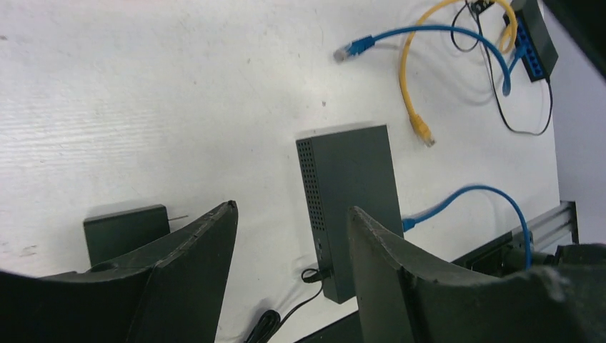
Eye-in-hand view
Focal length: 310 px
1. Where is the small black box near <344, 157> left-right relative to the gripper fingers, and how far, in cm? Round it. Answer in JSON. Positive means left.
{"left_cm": -4}
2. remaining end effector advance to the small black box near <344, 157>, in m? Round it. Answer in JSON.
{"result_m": 0.12}
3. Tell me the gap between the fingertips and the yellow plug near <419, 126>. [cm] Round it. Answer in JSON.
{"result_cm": 28}
